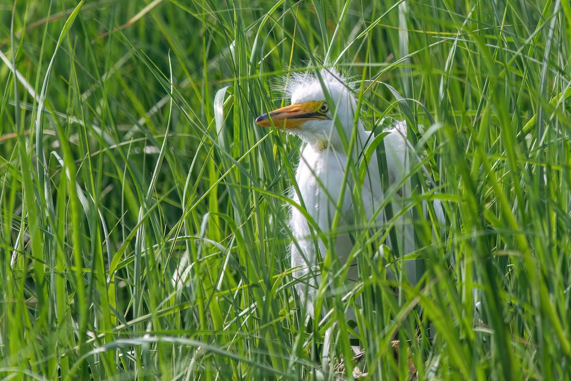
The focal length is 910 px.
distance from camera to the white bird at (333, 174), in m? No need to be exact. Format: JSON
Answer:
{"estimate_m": 0.99}
